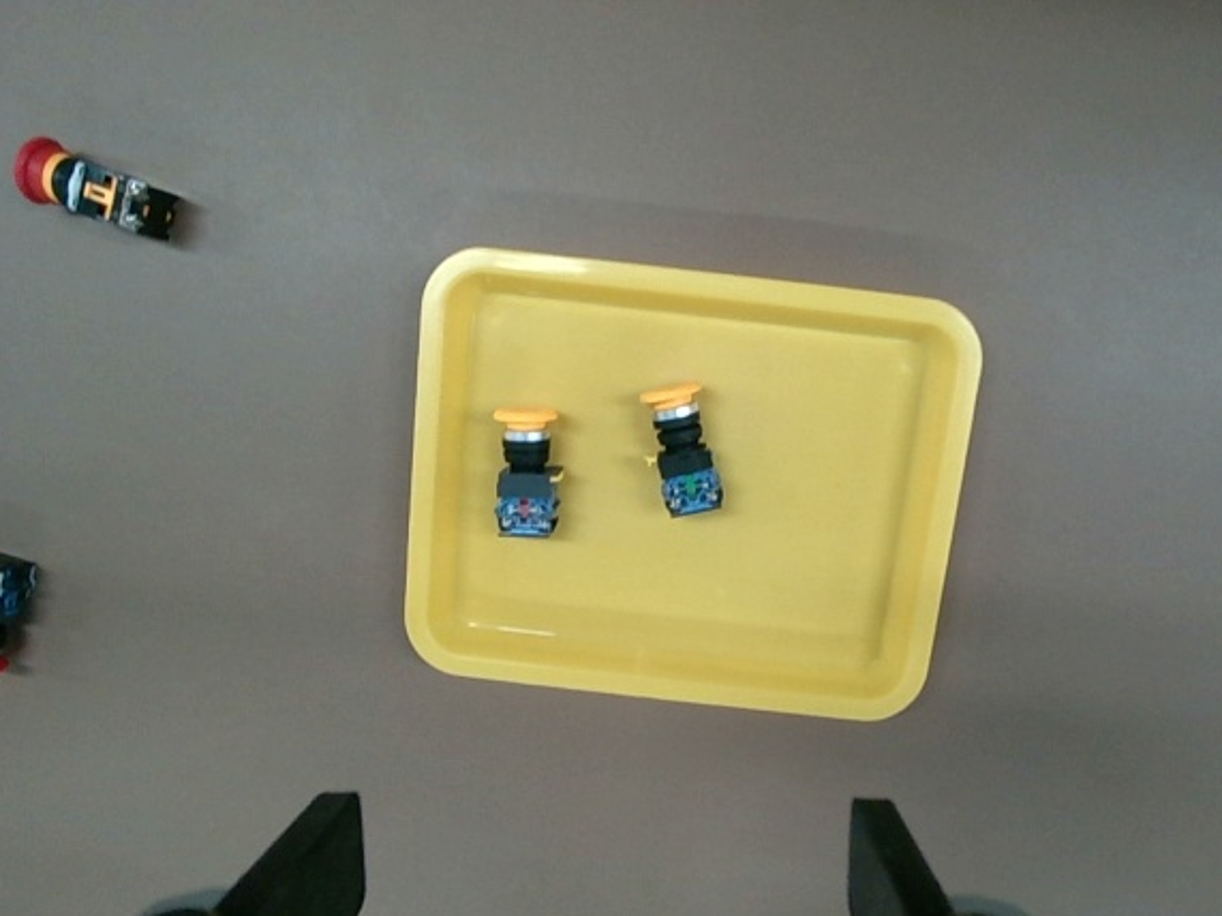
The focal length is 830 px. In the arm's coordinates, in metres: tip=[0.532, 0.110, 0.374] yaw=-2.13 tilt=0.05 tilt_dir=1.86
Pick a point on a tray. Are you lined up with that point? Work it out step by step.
Tray: pixel (790, 600)
Spot straight below the gripper: (667, 520)
Error right in the image ≈ 0.081 m
Error up in the image ≈ -0.054 m
Image right, in the arm's axes = (cos(yaw), sin(yaw)) = (cos(-2.13), sin(-2.13)) = (-0.531, -0.848)
Image up, in the arm's axes = (-sin(yaw), cos(yaw)) = (0.848, -0.531)
Move = error right × image right + error up × image up = 0.081 × (-0.531, -0.848) + (-0.054) × (0.848, -0.531) = (-0.089, -0.040) m
New position = tip + move = (0.532, 0.110) + (-0.089, -0.040) = (0.443, 0.070) m
Distance to move = √((-0.089)² + (-0.040)²) = 0.098 m
Lined up (within 0.02 m)? 0.098 ≥ 0.02, so no
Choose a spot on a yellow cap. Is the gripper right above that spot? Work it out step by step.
Yellow cap: pixel (668, 397)
Spot straight below the gripper: (667, 520)
Error right in the image ≈ 0.003 m
Error up in the image ≈ 0.080 m
Image right, in the arm's axes = (cos(yaw), sin(yaw)) = (cos(-2.13), sin(-2.13)) = (-0.531, -0.848)
Image up, in the arm's axes = (-sin(yaw), cos(yaw)) = (0.848, -0.531)
Move = error right × image right + error up × image up = 0.003 × (-0.531, -0.848) + 0.080 × (0.848, -0.531) = (0.066, -0.045) m
New position = tip + move = (0.532, 0.110) + (0.066, -0.045) = (0.598, 0.065) m
Distance to move = √(0.066² + (-0.045)²) = 0.080 m
Lined up (within 0.02 m)? 0.080 ≥ 0.02, so no
